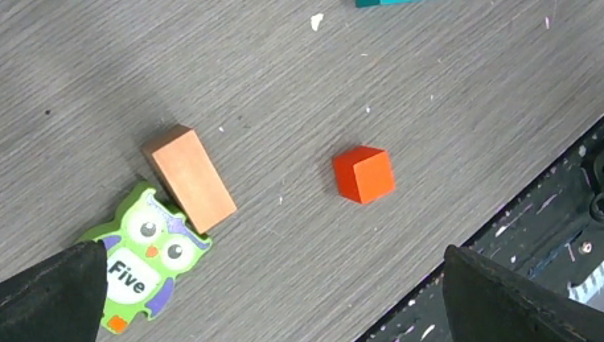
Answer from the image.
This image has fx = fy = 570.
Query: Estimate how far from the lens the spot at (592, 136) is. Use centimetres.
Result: Approx. 45.1 cm.
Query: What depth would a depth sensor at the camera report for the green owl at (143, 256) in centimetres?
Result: Approx. 28.7 cm.
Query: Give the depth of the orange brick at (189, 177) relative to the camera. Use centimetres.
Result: Approx. 28.5 cm.
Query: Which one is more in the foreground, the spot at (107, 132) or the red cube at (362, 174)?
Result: The spot at (107, 132).
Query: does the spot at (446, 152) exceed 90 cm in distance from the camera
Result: No.
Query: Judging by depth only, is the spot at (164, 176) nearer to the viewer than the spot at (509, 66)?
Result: Yes.
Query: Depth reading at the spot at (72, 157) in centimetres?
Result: Approx. 28.1 cm.
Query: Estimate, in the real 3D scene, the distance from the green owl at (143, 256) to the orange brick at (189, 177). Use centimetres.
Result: Approx. 4.7 cm.
